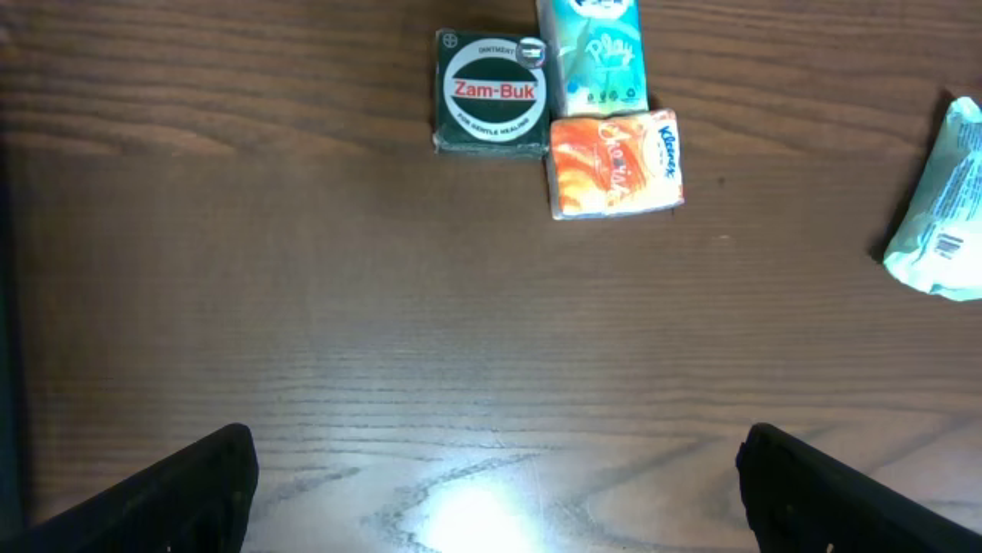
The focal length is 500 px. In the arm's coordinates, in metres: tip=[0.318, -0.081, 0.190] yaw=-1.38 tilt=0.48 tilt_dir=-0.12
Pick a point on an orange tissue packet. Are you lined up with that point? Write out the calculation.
Orange tissue packet: pixel (616, 155)
Where the gripper would land: (440, 334)
Gap right in the picture ≈ 0.093 m
Gap up in the picture ≈ 0.100 m
Picture right, in the arm's axes = (cos(yaw), sin(yaw)) = (cos(-1.38), sin(-1.38)) = (0.190, -0.982)
Picture up, in the arm's axes = (-sin(yaw), cos(yaw)) = (0.982, 0.190)
Move = gap right * picture right + gap up * picture up = 0.093 * (0.190, -0.982) + 0.100 * (0.982, 0.190) = (0.116, -0.072) m
Target = tip + move = (0.318, -0.081) + (0.116, -0.072) = (0.434, -0.153) m
Length of the move = sqrt(0.116^2 + (-0.072)^2) = 0.137 m
Lined up (within 0.02 m)? 0.137 >= 0.02, so no
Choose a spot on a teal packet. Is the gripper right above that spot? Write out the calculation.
Teal packet: pixel (591, 28)
Where the gripper would land: (440, 334)
Gap right in the picture ≈ 0.077 m
Gap up in the picture ≈ 0.168 m
Picture right, in the arm's axes = (cos(yaw), sin(yaw)) = (cos(-1.38), sin(-1.38)) = (0.190, -0.982)
Picture up, in the arm's axes = (-sin(yaw), cos(yaw)) = (0.982, 0.190)
Move = gap right * picture right + gap up * picture up = 0.077 * (0.190, -0.982) + 0.168 * (0.982, 0.190) = (0.180, -0.044) m
Target = tip + move = (0.318, -0.081) + (0.180, -0.044) = (0.498, -0.125) m
Length of the move = sqrt(0.180^2 + (-0.044)^2) = 0.185 m
Lined up (within 0.02 m)? 0.185 >= 0.02, so no
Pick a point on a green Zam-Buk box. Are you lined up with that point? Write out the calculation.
Green Zam-Buk box: pixel (493, 109)
Where the gripper would land: (440, 334)
Gap right in the picture ≈ 0.026 m
Gap up in the picture ≈ 0.124 m
Picture right, in the arm's axes = (cos(yaw), sin(yaw)) = (cos(-1.38), sin(-1.38)) = (0.190, -0.982)
Picture up, in the arm's axes = (-sin(yaw), cos(yaw)) = (0.982, 0.190)
Move = gap right * picture right + gap up * picture up = 0.026 * (0.190, -0.982) + 0.124 * (0.982, 0.190) = (0.127, -0.002) m
Target = tip + move = (0.318, -0.081) + (0.127, -0.002) = (0.445, -0.083) m
Length of the move = sqrt(0.127^2 + (-0.002)^2) = 0.127 m
Lined up (within 0.02 m)? 0.127 >= 0.02, so no
